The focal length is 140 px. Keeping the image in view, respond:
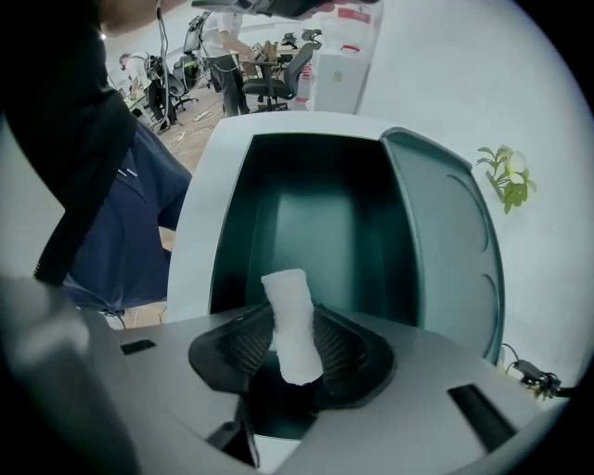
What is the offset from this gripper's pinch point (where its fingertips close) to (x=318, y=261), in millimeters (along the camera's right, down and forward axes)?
(32, -25, 43)

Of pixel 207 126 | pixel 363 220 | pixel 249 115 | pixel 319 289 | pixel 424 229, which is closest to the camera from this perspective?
pixel 424 229

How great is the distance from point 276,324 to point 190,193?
0.212 m

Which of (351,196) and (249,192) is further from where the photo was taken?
(351,196)

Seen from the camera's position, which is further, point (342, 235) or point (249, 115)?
point (249, 115)

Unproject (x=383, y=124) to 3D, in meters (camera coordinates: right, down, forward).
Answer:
(0.201, -0.255, 0.240)

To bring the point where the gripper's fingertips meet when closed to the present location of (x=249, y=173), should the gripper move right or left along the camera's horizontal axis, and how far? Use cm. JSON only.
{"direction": "left", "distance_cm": 4.1}

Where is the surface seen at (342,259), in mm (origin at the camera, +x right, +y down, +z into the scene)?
(51, 26, 149)

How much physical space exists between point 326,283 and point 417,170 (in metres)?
0.144

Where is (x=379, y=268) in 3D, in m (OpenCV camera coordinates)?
(0.093, 0.037, 0.142)

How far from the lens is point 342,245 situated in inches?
6.05

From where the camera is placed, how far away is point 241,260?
0.428ft

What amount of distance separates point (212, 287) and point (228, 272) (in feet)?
0.075

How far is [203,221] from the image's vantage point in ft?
0.537

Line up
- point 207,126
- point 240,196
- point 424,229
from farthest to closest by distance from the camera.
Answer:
point 207,126 > point 240,196 > point 424,229

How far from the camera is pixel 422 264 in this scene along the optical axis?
7.4 centimetres

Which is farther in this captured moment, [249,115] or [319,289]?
[249,115]

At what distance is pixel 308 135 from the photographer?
0.427 feet

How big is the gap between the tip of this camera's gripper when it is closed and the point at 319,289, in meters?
0.047

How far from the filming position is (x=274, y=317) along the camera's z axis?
10.2cm

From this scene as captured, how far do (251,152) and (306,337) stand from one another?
0.182 m

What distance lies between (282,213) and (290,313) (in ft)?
0.359

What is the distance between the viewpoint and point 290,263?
149mm

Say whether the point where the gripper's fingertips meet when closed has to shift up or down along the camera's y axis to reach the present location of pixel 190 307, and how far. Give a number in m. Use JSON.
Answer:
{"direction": "down", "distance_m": 0.031}

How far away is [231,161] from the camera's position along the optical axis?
0.643 feet

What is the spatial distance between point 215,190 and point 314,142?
0.478ft

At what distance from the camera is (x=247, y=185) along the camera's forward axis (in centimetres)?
13.1
